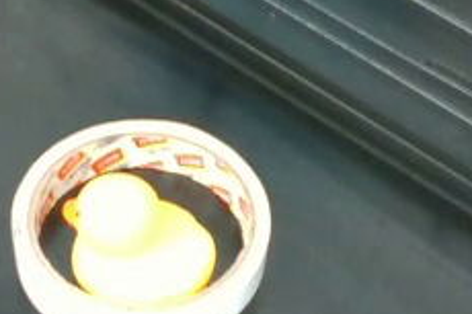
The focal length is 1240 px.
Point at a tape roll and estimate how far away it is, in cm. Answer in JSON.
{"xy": [148, 144], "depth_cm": 48.8}
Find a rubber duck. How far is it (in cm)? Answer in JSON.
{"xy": [144, 253], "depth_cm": 43.6}
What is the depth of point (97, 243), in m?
0.430
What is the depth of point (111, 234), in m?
0.427
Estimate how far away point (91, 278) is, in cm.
44.0
